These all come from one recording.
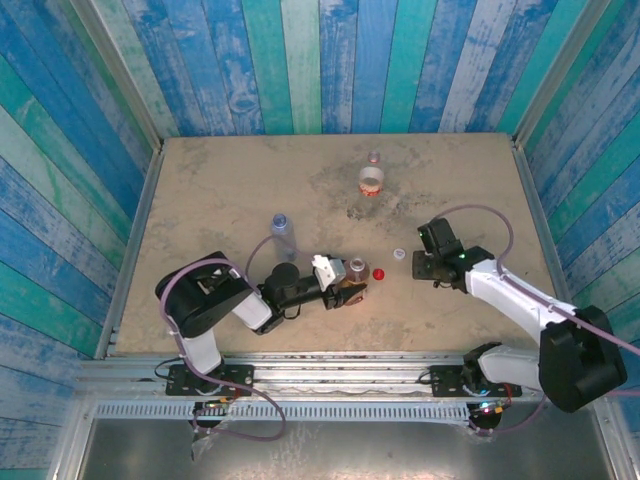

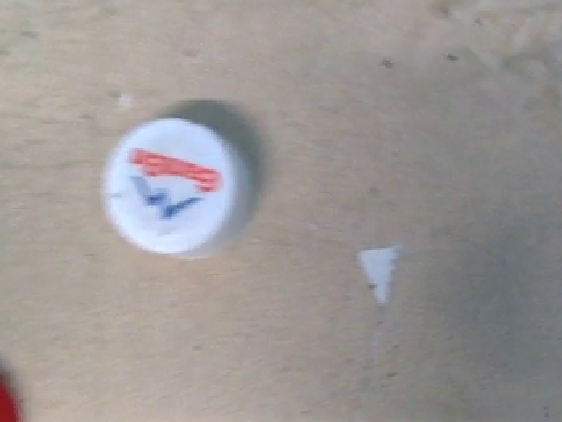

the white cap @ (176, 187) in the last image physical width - 3.3 cm
